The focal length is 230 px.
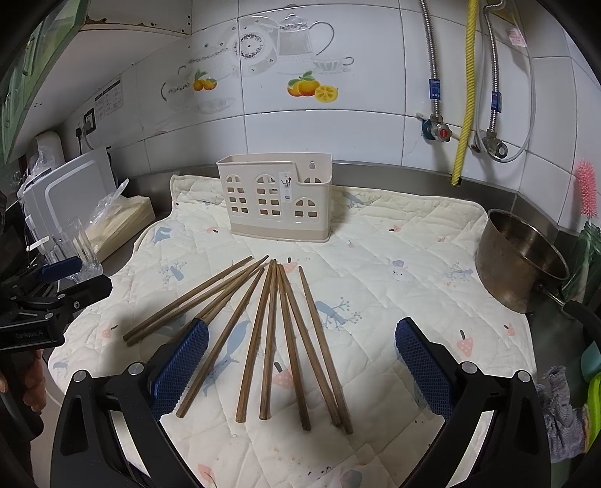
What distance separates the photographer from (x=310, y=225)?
385 mm

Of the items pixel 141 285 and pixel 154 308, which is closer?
pixel 154 308

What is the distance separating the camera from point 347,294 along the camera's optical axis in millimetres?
295

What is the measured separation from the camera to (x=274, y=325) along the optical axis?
261 mm

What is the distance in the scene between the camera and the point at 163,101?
415mm

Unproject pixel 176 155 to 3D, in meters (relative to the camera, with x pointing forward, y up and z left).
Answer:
(0.504, 0.262, 0.324)

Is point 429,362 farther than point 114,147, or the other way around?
point 114,147

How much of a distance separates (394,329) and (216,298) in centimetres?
22.8

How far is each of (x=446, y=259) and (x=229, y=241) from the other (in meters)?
0.392

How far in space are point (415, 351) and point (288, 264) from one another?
27.8 centimetres

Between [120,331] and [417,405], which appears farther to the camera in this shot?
[120,331]

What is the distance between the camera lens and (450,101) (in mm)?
305

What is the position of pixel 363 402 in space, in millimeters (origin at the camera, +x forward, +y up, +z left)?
(177, -136, -58)

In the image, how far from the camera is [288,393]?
19.1 centimetres

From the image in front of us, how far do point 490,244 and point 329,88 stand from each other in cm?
39.4

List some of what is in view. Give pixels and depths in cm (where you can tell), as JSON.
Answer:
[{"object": "metal pot", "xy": [520, 258]}, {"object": "beige utensil holder", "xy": [276, 201], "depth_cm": 37.0}]

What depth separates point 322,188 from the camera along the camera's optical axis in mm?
344

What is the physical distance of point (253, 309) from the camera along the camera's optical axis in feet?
0.924
